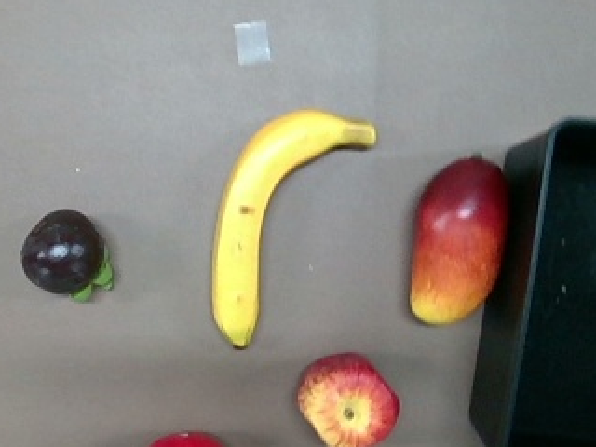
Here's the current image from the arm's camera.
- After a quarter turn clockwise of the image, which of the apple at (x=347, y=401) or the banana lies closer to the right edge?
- The banana.
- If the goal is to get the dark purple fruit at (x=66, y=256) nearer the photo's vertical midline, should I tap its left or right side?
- Left.
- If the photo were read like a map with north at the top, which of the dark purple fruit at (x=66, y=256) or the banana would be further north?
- The banana.
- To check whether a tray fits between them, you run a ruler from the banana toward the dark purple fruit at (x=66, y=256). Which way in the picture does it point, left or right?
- Left.
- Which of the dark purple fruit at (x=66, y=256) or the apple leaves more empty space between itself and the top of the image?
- The apple.
